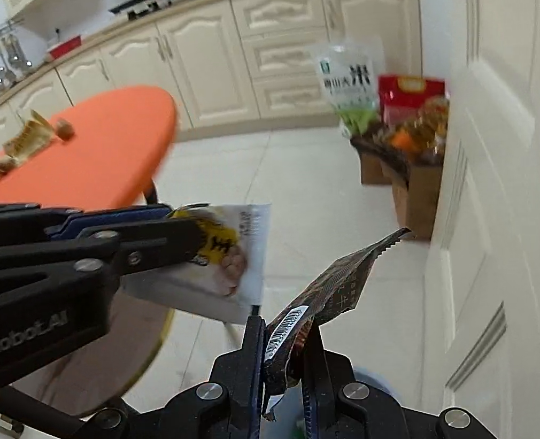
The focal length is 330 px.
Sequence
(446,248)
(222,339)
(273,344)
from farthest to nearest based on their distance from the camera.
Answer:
(222,339) > (446,248) > (273,344)

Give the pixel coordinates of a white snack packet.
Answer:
(229,264)

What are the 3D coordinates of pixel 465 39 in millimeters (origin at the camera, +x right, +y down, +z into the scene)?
(290, -278, 379)

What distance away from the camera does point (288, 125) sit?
171.3 centimetres

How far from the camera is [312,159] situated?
1.479 metres

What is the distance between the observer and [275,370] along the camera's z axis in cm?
8.8

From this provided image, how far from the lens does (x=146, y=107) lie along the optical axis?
0.363 metres

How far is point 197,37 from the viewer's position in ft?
4.785

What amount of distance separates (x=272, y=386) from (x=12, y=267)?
0.085m

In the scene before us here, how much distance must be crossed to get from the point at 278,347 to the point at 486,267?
388mm

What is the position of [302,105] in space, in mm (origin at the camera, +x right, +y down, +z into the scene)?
(164, -582, 1608)

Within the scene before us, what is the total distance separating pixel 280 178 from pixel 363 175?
1.189 ft

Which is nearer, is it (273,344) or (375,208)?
(273,344)

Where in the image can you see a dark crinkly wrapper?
[329,285]

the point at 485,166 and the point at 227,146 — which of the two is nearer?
the point at 485,166

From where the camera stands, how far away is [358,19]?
4.003 feet

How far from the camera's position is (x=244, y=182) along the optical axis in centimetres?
147.5

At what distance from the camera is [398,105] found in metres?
1.050

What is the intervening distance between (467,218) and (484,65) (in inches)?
10.31
